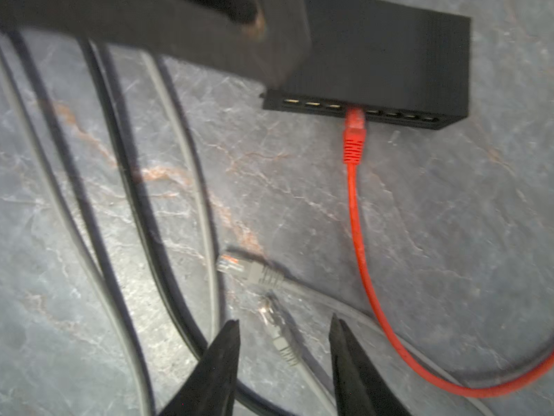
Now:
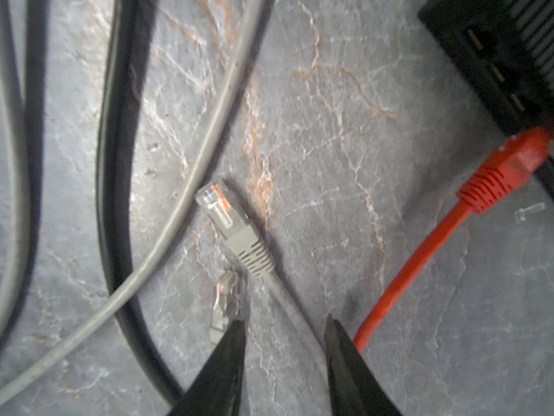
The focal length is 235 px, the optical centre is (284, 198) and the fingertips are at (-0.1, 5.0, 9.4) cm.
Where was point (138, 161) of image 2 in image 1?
[177, 275]
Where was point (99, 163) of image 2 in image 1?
[159, 289]
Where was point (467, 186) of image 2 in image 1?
[344, 156]
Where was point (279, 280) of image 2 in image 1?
[292, 281]
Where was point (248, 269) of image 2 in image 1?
[272, 289]
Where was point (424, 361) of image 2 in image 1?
[423, 266]
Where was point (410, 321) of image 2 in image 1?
[390, 247]
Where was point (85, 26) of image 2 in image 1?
[120, 229]
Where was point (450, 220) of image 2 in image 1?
[349, 177]
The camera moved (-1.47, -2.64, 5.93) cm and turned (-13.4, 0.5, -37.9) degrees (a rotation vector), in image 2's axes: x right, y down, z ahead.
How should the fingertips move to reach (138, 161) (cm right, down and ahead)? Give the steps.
In image 1: (177, 275)
Lens distortion: small, but non-square pixels can throw off triangulation
Depth by eye ≈ 9.5 cm
Right of the camera = (x - centre x) * depth / focal length = (138 - 284) * 9.5 / 235 = -5.9 cm
Down from the camera = (y - centre y) * depth / focal length = (161 - 198) * 9.5 / 235 = -1.5 cm
Offset = (right, down, depth) - fingertips = (-5.9, -1.5, 9.5) - (-0.1, 5.0, 9.4) = (-5.8, -6.5, 0.1) cm
If I closed now, would that point be between the fingertips? no
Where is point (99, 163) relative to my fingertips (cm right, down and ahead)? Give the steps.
In image 1: (159, 289)
Lens distortion: small, but non-square pixels can throw off triangulation
Depth by eye ≈ 8.8 cm
Right of the camera = (x - centre x) * depth / focal length = (99 - 284) * 8.8 / 235 = -6.9 cm
Down from the camera = (y - centre y) * depth / focal length = (163 - 198) * 8.8 / 235 = -1.3 cm
Offset = (right, down, depth) - fingertips = (-6.9, -1.3, 8.8) - (-0.1, 5.0, 9.4) = (-6.8, -6.3, -0.6) cm
If I closed now, would that point be between the fingertips? no
